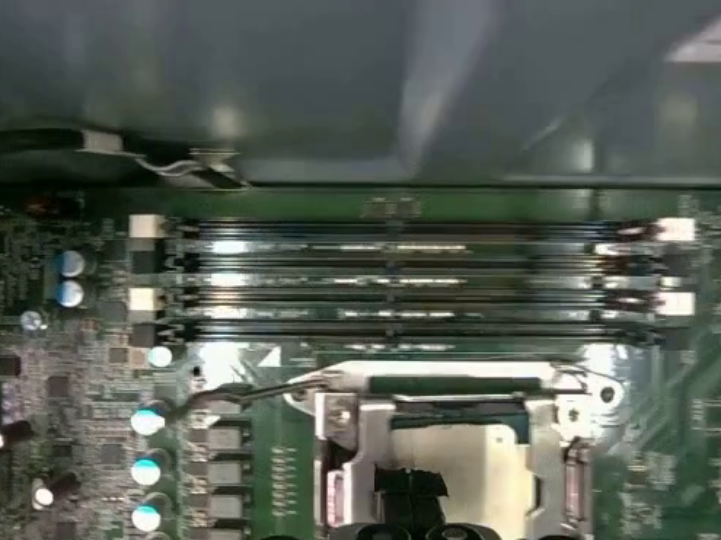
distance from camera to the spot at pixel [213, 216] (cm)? Approximately 17.7cm
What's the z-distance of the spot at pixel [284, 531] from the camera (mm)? Approximately 179mm
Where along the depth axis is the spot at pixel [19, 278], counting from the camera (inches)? Approximately 7.1in
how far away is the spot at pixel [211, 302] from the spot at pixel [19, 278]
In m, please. Approximately 0.061m
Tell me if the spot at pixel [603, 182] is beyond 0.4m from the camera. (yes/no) No
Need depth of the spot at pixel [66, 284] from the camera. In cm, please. Approximately 17.2cm
